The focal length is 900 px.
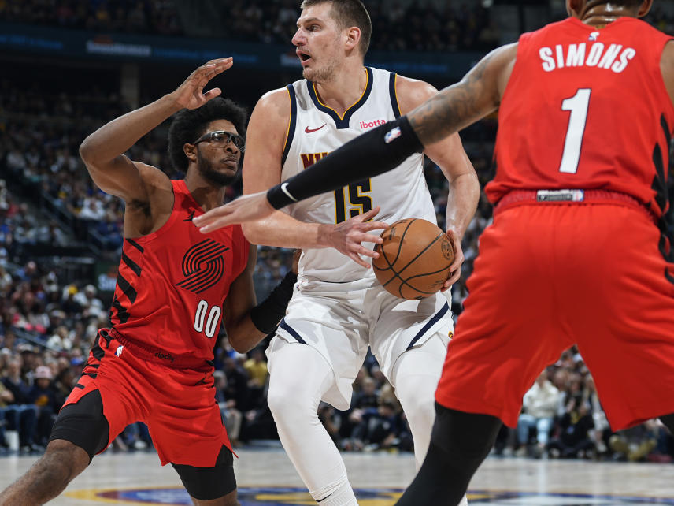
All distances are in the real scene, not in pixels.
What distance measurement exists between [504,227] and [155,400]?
2.36m

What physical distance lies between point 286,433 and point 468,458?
1.35m

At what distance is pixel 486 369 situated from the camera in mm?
2680

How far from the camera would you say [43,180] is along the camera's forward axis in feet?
76.4

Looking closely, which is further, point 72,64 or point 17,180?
point 72,64

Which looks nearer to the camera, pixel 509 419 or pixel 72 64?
pixel 509 419

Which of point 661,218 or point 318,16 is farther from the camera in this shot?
point 318,16

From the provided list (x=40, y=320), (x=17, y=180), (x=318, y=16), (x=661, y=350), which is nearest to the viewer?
(x=661, y=350)

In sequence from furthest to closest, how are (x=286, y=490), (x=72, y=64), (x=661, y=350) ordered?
(x=72, y=64)
(x=286, y=490)
(x=661, y=350)

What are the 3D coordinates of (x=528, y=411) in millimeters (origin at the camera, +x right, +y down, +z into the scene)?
(3330, 2742, 15640)

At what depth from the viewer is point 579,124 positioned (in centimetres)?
267

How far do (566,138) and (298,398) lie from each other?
1.77 meters

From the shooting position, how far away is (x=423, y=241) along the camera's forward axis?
3772 millimetres

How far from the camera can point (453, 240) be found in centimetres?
392

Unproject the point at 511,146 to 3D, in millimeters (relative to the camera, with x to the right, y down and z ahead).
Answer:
(542, -332, 2800)

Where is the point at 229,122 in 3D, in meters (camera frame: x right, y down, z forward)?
(-0.59, -0.71, 4.95)

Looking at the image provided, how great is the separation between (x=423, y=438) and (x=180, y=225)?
1706 mm

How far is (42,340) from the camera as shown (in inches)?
660

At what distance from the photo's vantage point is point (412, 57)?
29.4 meters

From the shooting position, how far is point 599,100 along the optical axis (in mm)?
2672

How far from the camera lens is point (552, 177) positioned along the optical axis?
2683mm

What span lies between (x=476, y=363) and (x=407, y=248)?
1.12 meters

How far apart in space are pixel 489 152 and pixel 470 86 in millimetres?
26613
